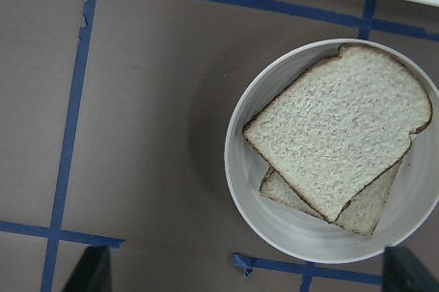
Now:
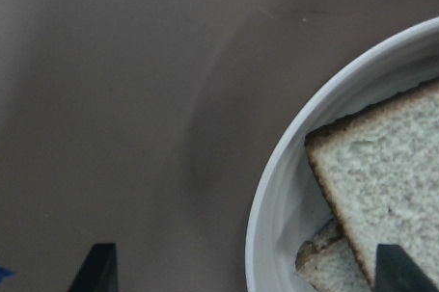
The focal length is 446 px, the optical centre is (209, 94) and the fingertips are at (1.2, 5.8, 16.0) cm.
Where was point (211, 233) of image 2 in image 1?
[214, 188]
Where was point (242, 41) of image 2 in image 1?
[199, 93]
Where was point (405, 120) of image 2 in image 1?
[279, 107]
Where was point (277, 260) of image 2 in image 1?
[250, 192]
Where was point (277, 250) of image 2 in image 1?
[249, 187]
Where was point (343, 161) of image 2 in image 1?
[259, 133]
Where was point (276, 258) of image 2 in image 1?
[250, 192]
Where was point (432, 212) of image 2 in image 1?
[304, 143]
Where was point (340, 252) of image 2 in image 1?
[276, 178]
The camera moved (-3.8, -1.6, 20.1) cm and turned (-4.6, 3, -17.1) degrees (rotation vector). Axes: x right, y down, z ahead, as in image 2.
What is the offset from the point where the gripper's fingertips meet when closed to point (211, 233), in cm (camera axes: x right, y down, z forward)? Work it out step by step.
Same point in image 1: (214, 188)
Lens distortion: small
Corrected for the turn = (214, 188) rotated by (4.6, -3, 17.1) degrees = (169, 146)
Shift in y = 146 − 233 = -87 px
Pixels from centre = 146 − 94 = 52 px
Depth = (focal length × move down − pixels from centre × move ahead) ÷ shift = (446 × (-1.6) − 52 × 20.1) ÷ (-87) = (-713.6 − 1045.2) ÷ (-87) = -1758.8 ÷ (-87) = 20.2 cm
Right of the camera = (x − centre x) × depth ÷ focal length = (211 − 209) × 20.2 ÷ 446 = 0.1 cm
Down from the camera = (y − centre y) × depth ÷ focal length = (233 − 94) × 20.2 ÷ 446 = 6.3 cm
Offset = (right, down, depth) − fingertips = (0.1, 6.3, 20.2) − (1.2, 5.8, 16.0) = (-1.1, 0.5, 4.2) cm
Between the fingers? no
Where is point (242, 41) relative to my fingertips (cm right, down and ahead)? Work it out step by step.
Same point in image 1: (199, 93)
Lens distortion: small
Corrected for the turn = (199, 93) rotated by (4.6, -3, 17.1) degrees = (182, 51)
Shift in x = 182 − 242 = -60 px
Pixels from centre = 182 − 209 = -27 px
Depth = (focal length × move right − pixels from centre × move ahead) ÷ shift = (446 × (-3.8) − (-27) × 20.1) ÷ (-60) = (-1694.8 − (-542.7)) ÷ (-60) = -1152.1 ÷ (-60) = 19.2 cm
Right of the camera = (x − centre x) × depth ÷ focal length = (242 − 209) × 19.2 ÷ 446 = 1.4 cm
Down from the camera = (y − centre y) × depth ÷ focal length = (41 − 94) × 19.2 ÷ 446 = -2.3 cm
Offset = (right, down, depth) − fingertips = (1.4, -2.3, 19.2) − (1.2, 5.8, 16.0) = (0.2, -8.1, 3.2) cm
Between the fingers? no
